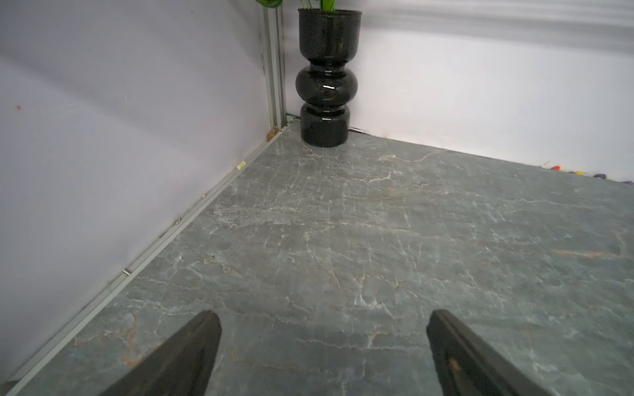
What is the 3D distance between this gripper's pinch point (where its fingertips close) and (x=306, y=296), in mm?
112

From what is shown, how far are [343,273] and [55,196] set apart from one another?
0.862ft

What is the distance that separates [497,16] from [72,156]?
0.54 m

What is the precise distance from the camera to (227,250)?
0.23m

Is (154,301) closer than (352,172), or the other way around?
(154,301)

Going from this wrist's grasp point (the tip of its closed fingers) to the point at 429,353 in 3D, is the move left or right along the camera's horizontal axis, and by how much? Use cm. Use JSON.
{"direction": "right", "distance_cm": 8.5}

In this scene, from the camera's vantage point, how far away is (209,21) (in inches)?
11.69

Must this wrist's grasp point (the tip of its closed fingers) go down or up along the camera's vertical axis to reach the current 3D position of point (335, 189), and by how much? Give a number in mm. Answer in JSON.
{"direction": "up", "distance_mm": 58}

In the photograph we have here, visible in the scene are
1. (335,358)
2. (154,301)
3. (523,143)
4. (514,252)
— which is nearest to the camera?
(335,358)

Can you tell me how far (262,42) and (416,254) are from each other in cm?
42.3

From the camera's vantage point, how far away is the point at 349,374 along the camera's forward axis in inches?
6.34

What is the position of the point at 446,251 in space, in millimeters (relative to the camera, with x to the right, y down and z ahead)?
(139, 57, 243)

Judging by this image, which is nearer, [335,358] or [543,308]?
[335,358]

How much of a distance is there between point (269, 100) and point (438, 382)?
0.48m

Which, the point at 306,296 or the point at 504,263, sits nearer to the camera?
the point at 306,296

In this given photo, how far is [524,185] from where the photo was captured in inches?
13.22

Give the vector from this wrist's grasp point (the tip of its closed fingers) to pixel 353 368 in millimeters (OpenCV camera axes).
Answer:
(25, 69, 69)

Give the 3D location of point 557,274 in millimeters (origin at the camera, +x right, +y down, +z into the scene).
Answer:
(244, 76, 227)

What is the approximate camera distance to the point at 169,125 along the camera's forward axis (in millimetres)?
276

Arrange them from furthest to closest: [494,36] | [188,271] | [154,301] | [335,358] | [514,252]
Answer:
1. [494,36]
2. [514,252]
3. [188,271]
4. [154,301]
5. [335,358]

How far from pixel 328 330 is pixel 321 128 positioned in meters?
0.29

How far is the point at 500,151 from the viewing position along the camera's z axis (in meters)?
0.42

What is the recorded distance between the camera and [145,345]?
0.556 ft

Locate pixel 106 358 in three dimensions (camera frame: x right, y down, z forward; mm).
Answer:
(-156, 112, 163)

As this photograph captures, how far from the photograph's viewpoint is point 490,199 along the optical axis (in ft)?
1.02

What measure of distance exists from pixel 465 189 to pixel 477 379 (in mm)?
316

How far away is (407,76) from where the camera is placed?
39.8cm
